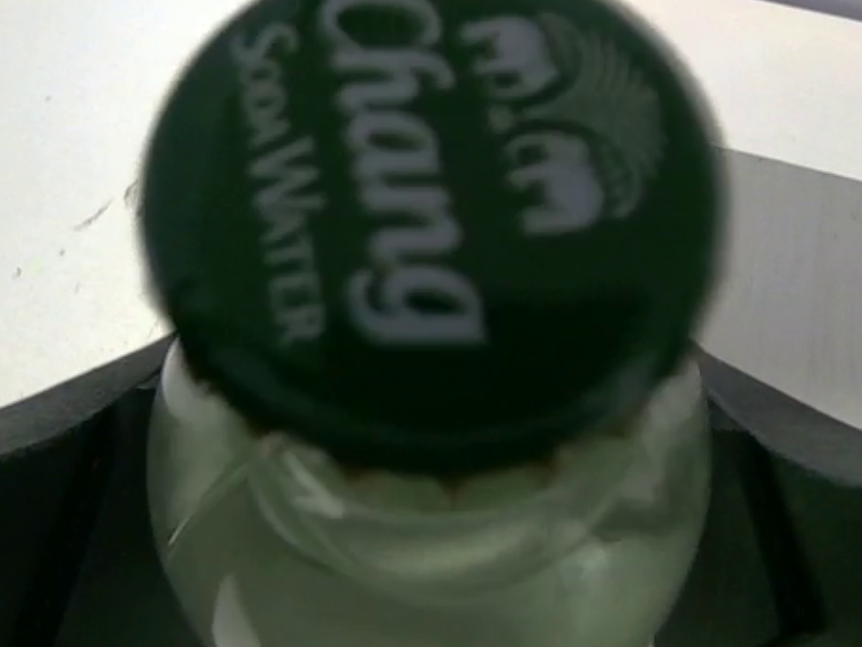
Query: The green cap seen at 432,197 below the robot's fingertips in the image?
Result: no
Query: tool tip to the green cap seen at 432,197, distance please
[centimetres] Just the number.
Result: 6.3
